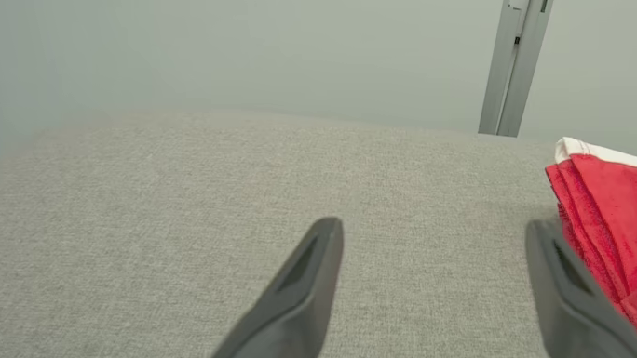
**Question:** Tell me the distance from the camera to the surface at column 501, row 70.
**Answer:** 73.7 centimeters

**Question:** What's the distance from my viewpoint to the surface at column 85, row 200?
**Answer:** 35.8 centimeters

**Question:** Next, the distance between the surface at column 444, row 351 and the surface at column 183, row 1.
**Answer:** 72.8 centimeters

